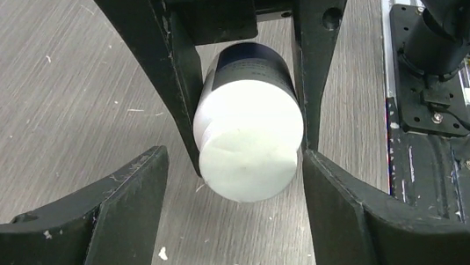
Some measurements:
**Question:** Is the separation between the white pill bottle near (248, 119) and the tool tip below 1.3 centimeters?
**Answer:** no

